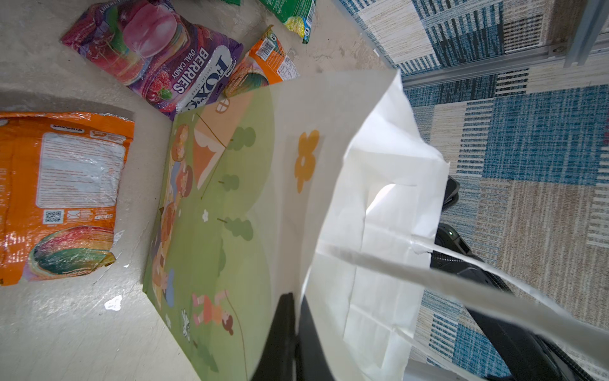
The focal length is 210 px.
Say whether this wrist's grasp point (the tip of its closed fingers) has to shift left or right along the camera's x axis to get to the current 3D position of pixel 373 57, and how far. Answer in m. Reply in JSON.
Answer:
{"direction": "right", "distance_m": 0.226}

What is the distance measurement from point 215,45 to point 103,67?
111mm

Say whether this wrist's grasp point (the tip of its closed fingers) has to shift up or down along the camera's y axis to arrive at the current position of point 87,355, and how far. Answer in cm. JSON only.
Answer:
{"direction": "down", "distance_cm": 13.2}

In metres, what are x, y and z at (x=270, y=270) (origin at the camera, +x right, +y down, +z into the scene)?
(-0.011, 0.042, 0.109)

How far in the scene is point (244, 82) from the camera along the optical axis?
31.4 cm

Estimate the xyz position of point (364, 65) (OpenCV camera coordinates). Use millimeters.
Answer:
(190, -292, 563)

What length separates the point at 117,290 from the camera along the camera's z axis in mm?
252

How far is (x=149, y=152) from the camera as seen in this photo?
25.9 centimetres

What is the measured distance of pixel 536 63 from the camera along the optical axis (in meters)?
0.554

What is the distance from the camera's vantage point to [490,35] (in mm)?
532

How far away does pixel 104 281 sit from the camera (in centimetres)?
24.3

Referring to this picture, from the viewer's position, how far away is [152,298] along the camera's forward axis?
0.778 ft

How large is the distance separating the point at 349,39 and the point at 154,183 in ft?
1.652

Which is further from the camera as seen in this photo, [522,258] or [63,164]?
[522,258]

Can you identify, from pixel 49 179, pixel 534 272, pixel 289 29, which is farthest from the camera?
pixel 534 272

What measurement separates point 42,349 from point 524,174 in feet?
3.070

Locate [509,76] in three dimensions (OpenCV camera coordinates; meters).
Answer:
(0.603, -0.277, 0.589)

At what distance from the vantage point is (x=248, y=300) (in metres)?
0.118

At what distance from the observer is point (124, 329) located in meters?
0.262

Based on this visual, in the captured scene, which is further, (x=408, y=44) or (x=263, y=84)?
(x=408, y=44)

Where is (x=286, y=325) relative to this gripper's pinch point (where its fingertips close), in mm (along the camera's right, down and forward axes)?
(-1, -6, -21)

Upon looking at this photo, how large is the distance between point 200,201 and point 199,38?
0.563 ft

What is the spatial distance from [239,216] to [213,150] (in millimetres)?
63

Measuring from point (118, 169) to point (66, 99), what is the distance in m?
0.075

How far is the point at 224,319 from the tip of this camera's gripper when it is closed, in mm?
62

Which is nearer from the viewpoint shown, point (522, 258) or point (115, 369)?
point (115, 369)

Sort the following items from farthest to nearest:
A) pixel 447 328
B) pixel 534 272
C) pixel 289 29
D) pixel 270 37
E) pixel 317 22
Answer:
pixel 447 328 > pixel 534 272 > pixel 317 22 > pixel 289 29 > pixel 270 37
